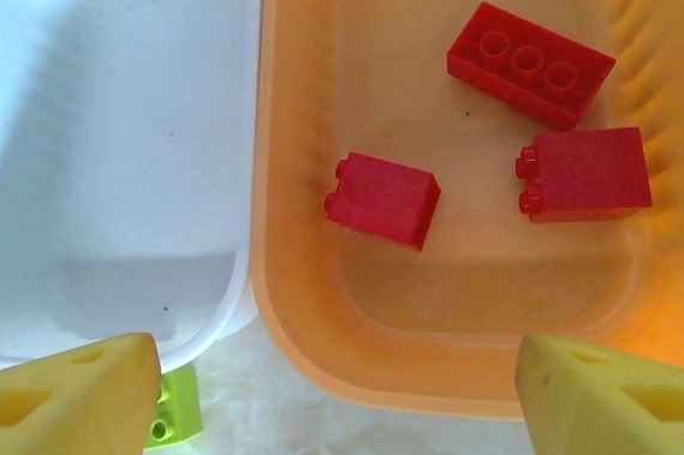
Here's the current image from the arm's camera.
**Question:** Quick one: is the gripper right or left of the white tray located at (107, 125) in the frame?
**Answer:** right

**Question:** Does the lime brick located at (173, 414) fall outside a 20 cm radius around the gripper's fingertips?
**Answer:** no

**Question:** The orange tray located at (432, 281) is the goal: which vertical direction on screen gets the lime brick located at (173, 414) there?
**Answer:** up

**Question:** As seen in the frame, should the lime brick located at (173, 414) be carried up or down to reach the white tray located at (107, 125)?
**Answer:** up

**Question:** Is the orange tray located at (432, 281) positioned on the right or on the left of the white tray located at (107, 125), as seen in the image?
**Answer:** right

